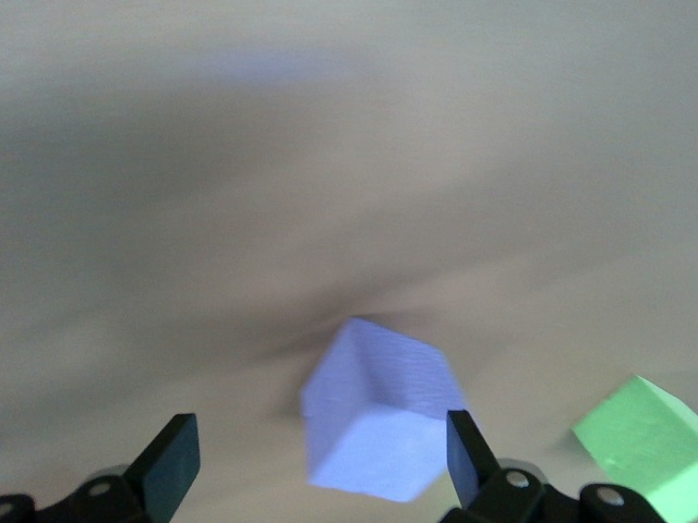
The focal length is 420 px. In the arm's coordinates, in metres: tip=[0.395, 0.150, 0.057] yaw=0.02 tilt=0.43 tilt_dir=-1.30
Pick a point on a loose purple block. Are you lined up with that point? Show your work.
Loose purple block: at (376, 420)
Where the gripper would land: (314, 316)
Error right in the image ~ 0.022 m
Error up in the image ~ -0.014 m
Image right, in the arm's axes = (cos(yaw), sin(yaw)) = (cos(0.02), sin(0.02)) = (1.000, 0.020)
Image up, in the arm's axes = (-sin(yaw), cos(yaw)) = (-0.020, 1.000)
Move = error right * image right + error up * image up = 0.022 * (1.000, 0.020) + (-0.014) * (-0.020, 1.000) = (0.022, -0.014) m
Target = tip + move = (0.395, 0.150) + (0.022, -0.014) = (0.417, 0.136) m
Length of the move = sqrt(0.022**2 + (-0.014)**2) = 0.026 m
Lined up (within 0.02 m)? 0.026 >= 0.02, so no
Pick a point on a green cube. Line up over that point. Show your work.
Green cube: at (645, 441)
Where the gripper would land: (314, 316)
Error right in the image ~ 0.201 m
Error up in the image ~ -0.100 m
Image right, in the arm's axes = (cos(yaw), sin(yaw)) = (cos(0.02), sin(0.02)) = (1.000, 0.020)
Image up, in the arm's axes = (-sin(yaw), cos(yaw)) = (-0.020, 1.000)
Move = error right * image right + error up * image up = 0.201 * (1.000, 0.020) + (-0.100) * (-0.020, 1.000) = (0.203, -0.096) m
Target = tip + move = (0.395, 0.150) + (0.203, -0.096) = (0.598, 0.054) m
Length of the move = sqrt(0.203**2 + (-0.096)**2) = 0.225 m
Lined up before moving (within 0.02 m)? 0.225 >= 0.02, so no
